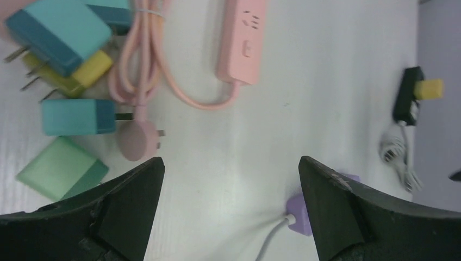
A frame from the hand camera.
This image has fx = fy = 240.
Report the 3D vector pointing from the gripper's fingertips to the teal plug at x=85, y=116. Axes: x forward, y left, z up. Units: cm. (2.1, 10.6, 2.9)
